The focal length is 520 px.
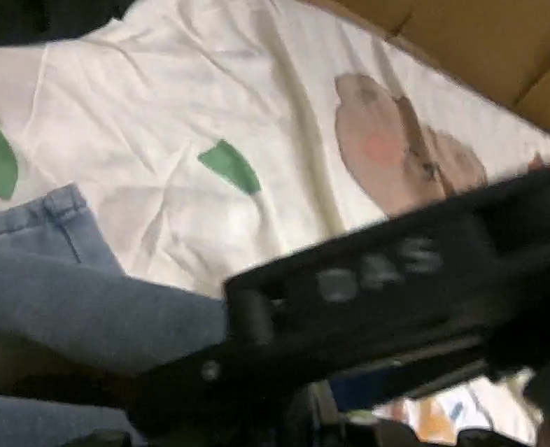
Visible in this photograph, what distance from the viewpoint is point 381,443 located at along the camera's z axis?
90mm

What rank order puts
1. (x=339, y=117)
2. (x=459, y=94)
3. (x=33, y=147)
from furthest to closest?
(x=459, y=94) → (x=339, y=117) → (x=33, y=147)

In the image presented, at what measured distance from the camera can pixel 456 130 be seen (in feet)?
1.816

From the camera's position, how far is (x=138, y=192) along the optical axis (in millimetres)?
340

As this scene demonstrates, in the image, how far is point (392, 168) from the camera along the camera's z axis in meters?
0.462

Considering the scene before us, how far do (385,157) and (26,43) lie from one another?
0.320m

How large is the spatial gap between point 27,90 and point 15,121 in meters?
0.031

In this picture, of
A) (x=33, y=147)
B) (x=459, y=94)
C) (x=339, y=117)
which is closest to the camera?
(x=33, y=147)

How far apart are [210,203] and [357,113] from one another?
194 millimetres

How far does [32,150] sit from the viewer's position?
311 mm

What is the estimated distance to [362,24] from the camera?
2.123 feet

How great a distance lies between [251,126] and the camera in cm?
41.8

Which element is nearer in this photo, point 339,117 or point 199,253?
point 199,253

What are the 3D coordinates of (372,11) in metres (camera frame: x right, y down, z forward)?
(0.127, -0.284, 0.650)

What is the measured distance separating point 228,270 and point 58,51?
214 mm

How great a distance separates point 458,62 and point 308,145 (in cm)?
35.4

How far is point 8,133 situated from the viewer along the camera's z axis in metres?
0.308

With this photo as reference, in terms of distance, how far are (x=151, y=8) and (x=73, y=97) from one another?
0.441 feet

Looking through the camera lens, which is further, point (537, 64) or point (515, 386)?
point (537, 64)

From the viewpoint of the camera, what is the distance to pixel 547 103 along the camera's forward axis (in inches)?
25.37

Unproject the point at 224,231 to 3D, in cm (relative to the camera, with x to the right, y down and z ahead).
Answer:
(-3.4, 0.5, 35.3)

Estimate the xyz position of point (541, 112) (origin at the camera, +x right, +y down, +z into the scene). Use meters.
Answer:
(0.370, -0.162, 0.659)
